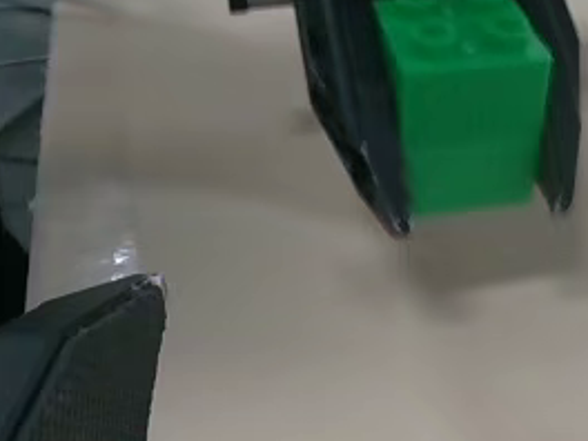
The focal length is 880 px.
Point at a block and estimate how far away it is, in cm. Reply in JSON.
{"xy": [468, 61], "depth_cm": 18.7}
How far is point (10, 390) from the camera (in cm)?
6.9
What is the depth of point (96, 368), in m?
0.080
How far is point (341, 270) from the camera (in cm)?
22.2
